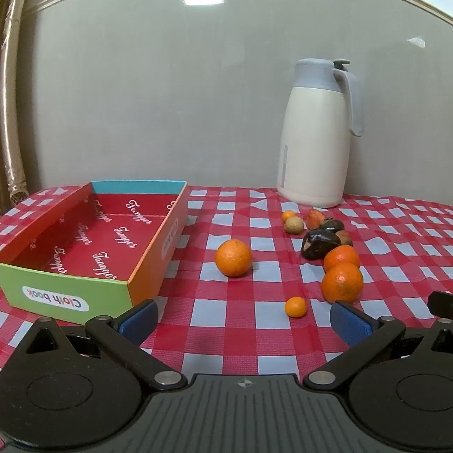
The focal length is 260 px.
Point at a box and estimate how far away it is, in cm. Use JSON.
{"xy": [97, 253], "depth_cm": 29.2}
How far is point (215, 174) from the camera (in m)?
0.579
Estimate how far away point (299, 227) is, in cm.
36.2
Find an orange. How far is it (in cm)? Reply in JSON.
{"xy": [232, 258], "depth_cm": 26.4}
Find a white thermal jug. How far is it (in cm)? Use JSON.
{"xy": [324, 109], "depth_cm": 37.7}
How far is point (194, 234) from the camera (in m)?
0.355
